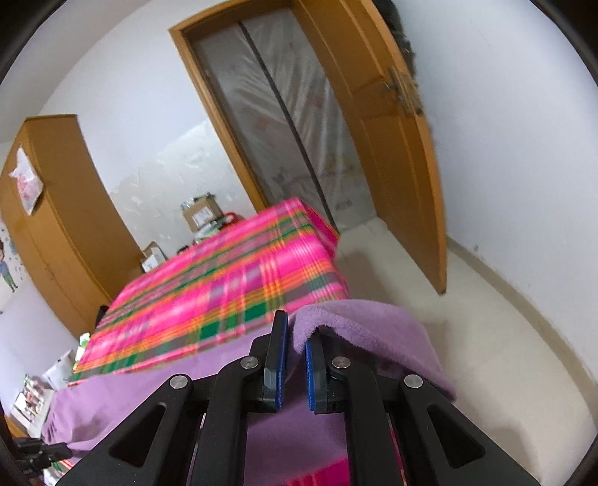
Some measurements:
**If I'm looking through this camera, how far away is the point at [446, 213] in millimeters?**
1099 millimetres

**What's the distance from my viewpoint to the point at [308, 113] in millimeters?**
1437 millimetres

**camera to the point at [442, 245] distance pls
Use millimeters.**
832 millimetres

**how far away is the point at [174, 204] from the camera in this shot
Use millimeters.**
1368 millimetres

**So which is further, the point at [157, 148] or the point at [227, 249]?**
The point at [157, 148]

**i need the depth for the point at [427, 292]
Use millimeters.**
1031 millimetres

